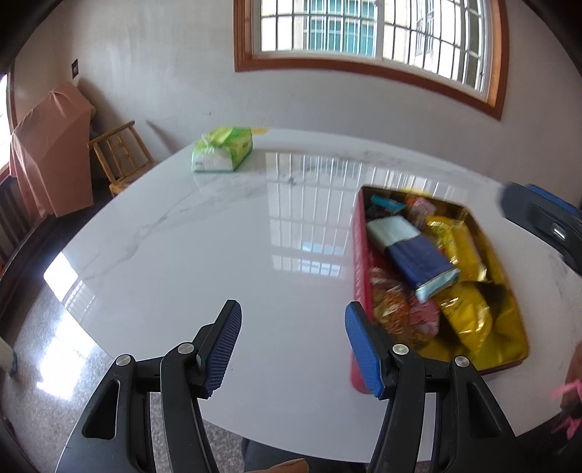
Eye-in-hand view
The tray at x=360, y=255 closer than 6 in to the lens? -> No.
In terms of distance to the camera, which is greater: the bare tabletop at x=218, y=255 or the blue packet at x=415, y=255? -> The bare tabletop.
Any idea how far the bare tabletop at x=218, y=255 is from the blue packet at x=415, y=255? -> 8.3 in.
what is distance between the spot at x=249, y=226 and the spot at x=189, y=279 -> 4.2 in.
